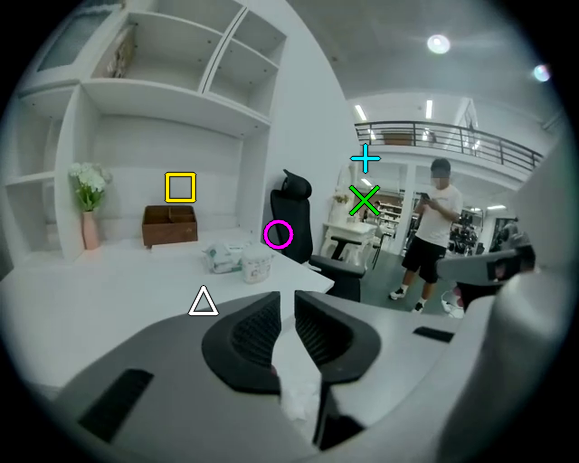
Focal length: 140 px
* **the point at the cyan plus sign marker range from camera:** 336.3 centimeters
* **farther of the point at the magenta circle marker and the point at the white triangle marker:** the point at the magenta circle marker
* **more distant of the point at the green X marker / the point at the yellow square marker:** the point at the green X marker
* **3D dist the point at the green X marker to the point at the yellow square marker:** 543.3 centimeters
